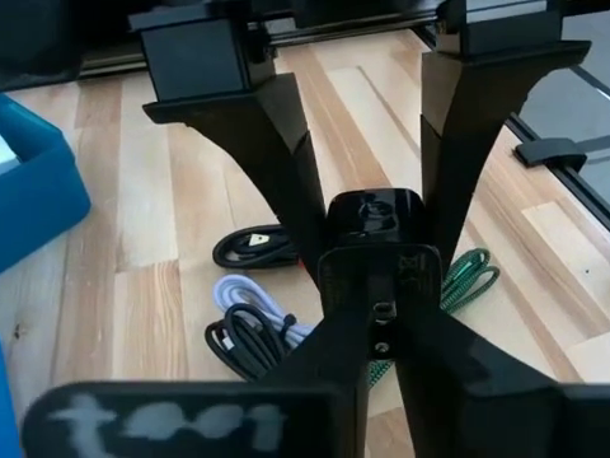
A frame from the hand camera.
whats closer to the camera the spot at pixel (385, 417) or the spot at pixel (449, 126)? Between the spot at pixel (449, 126) and the spot at pixel (385, 417), the nearer to the camera turns out to be the spot at pixel (449, 126).
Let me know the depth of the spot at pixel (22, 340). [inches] The z-distance from the camera to the spot at pixel (22, 340) is 11 inches.
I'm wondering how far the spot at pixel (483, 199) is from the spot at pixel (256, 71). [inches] The distance from the spot at pixel (256, 71) to the spot at pixel (483, 199) is 11 inches.
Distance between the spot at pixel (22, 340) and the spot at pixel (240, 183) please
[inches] A string stretched from the spot at pixel (22, 340) to the spot at pixel (240, 183) would measure 7 inches.
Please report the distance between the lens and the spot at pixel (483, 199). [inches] Judging by eye, the spot at pixel (483, 199) is 13 inches from the camera.
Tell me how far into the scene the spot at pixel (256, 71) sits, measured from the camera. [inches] In camera coordinates, the spot at pixel (256, 71) has a depth of 4 inches.
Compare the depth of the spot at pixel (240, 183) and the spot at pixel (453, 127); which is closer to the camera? Between the spot at pixel (453, 127) and the spot at pixel (240, 183), the nearer to the camera turns out to be the spot at pixel (453, 127).
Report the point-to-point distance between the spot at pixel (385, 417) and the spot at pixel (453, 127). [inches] The straight-line distance between the spot at pixel (385, 417) and the spot at pixel (453, 127) is 7 inches.
